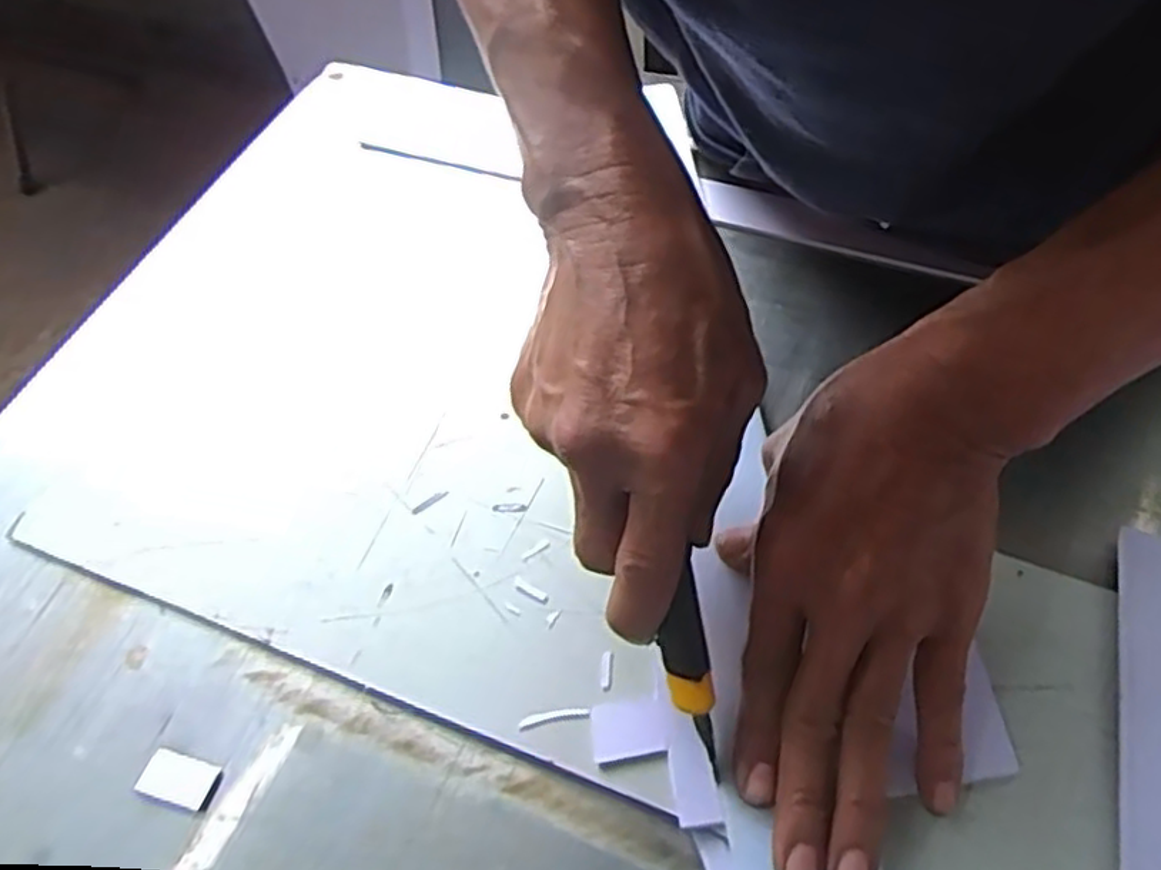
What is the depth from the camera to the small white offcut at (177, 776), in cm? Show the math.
Opposite edges: (143, 768), (214, 792)
Actual size across the line of sight ≈ 2.8 cm
Apparent size = √((214 − 143)² + (792 − 768)²) = 75 px
Focal length ≈ 880 px
Depth = focal length × actual size / apparent size = 880 × 2.8 / 75 = 32.9 cm
